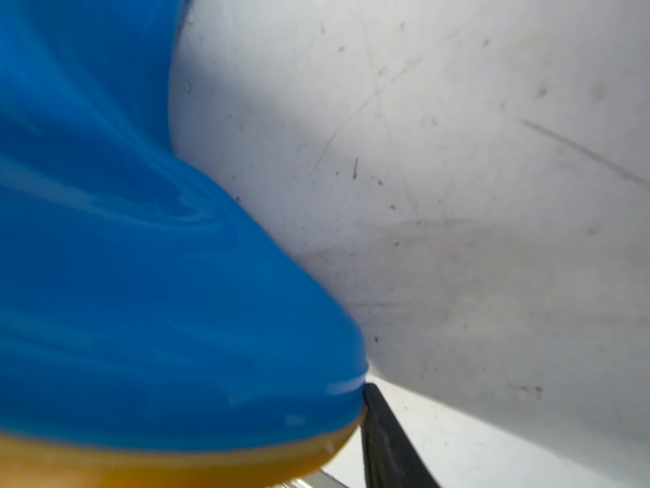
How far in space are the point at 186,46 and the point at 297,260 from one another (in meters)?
0.068

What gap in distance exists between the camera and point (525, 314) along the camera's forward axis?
0.231ft

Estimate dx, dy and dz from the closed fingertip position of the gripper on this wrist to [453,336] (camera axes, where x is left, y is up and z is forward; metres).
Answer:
(-0.036, 0.026, -0.014)

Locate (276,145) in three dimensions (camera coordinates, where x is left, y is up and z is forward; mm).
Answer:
(14, 27, 78)

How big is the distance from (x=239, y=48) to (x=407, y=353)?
3.78 inches

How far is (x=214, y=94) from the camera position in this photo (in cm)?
8.0

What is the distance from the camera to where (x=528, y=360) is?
0.075m

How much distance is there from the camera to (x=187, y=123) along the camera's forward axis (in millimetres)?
87

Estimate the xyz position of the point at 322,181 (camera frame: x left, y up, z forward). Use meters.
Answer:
(0.001, 0.017, 0.078)

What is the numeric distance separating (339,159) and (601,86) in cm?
5.1

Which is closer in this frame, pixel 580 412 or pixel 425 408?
pixel 580 412

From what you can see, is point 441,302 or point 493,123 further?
point 441,302

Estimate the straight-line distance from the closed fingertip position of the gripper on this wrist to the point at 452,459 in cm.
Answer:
4.9

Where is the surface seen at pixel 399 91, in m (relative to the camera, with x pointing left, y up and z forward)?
(-0.017, 0.032, 0.062)

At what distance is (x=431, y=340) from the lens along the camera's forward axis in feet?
0.276

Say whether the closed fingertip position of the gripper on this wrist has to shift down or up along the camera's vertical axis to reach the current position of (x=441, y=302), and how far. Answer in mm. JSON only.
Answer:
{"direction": "up", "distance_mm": 35}

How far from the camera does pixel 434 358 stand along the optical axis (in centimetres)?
8.6

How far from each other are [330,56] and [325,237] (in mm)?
44

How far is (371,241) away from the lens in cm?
7.9

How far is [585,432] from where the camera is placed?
0.250 ft

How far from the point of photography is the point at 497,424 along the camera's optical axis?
0.086 meters

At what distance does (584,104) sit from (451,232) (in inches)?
1.26

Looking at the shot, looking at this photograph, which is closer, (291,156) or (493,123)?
(493,123)

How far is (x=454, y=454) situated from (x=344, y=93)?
115mm

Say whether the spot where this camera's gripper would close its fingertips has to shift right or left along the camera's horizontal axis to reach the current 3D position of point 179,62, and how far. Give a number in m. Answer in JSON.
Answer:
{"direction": "left", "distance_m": 0.044}
